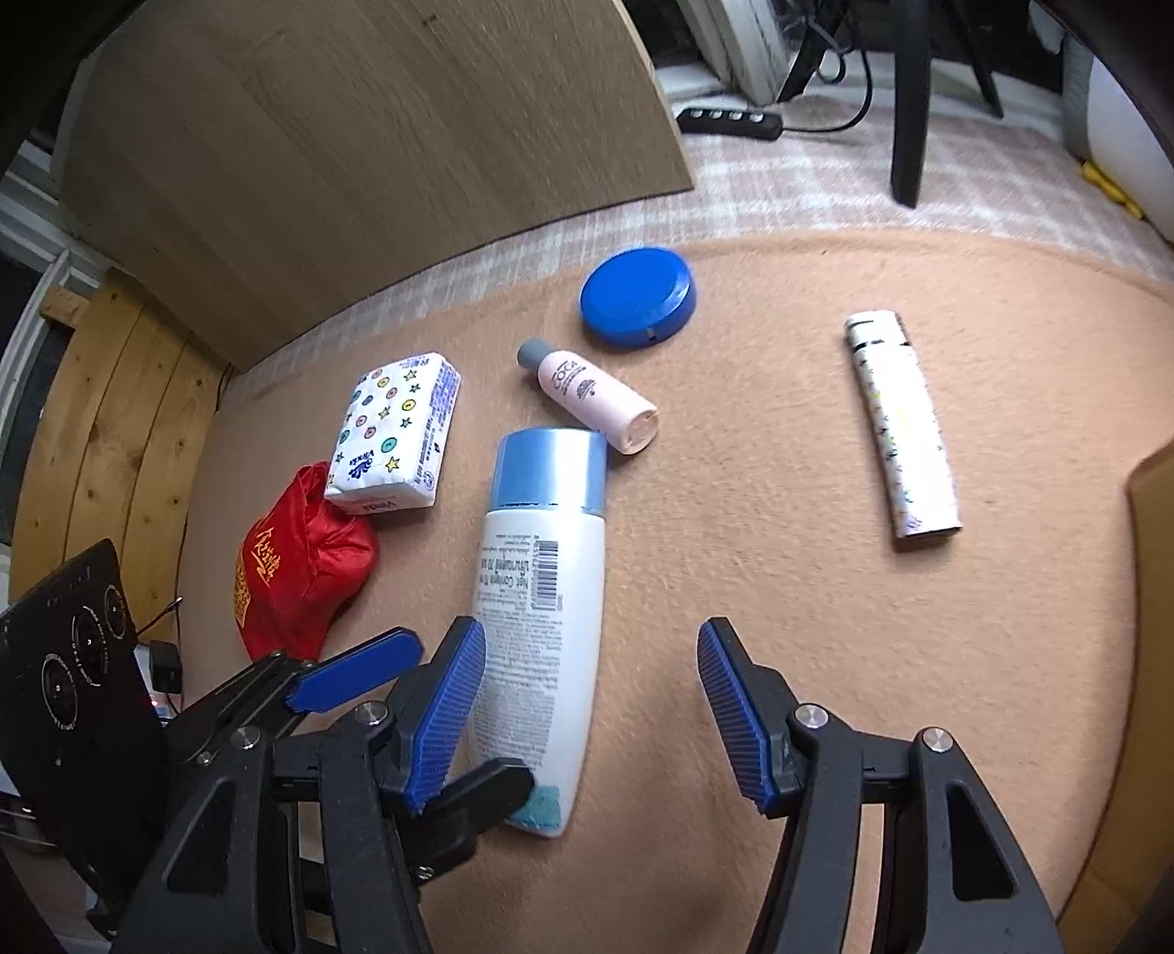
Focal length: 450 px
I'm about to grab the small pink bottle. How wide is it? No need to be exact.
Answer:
Somewhere near 0.02 m.
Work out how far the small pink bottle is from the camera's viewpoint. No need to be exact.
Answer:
I'd estimate 0.16 m.
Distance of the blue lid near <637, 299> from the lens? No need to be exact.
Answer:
I'd say 0.17 m.
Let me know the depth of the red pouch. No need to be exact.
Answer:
Maybe 0.18 m.
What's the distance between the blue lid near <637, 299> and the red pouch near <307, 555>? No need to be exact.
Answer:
Estimated: 0.19 m.
